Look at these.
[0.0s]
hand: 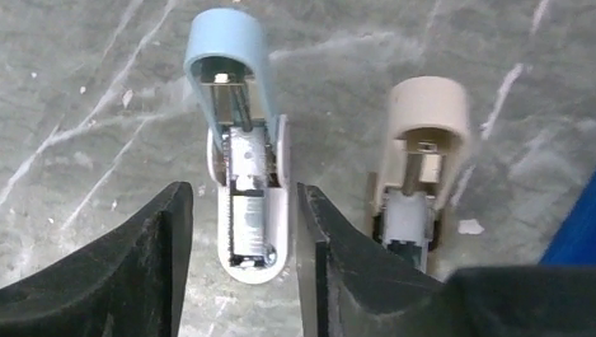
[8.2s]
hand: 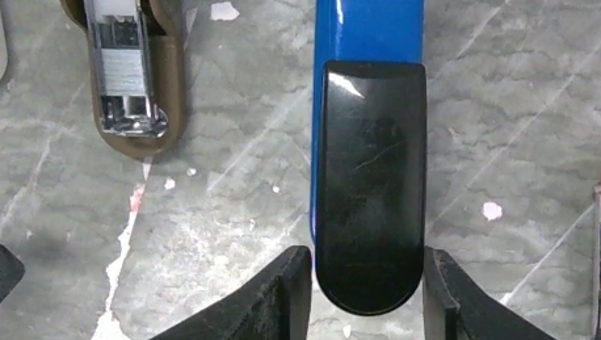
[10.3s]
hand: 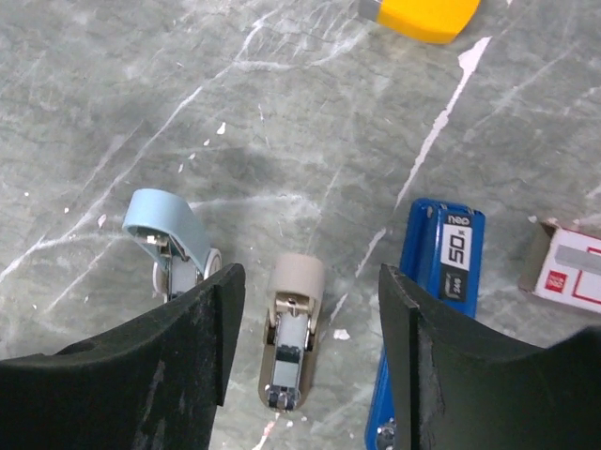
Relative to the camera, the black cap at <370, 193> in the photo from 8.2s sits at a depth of 14 centimeters.
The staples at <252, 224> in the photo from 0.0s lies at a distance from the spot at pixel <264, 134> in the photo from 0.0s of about 4 centimeters.
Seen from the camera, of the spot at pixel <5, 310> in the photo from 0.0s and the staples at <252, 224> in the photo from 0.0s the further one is the staples at <252, 224> in the photo from 0.0s.
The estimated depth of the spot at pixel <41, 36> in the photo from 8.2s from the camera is 20 centimeters.
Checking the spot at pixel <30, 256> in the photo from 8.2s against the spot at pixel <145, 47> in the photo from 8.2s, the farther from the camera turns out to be the spot at pixel <30, 256> in the photo from 8.2s.
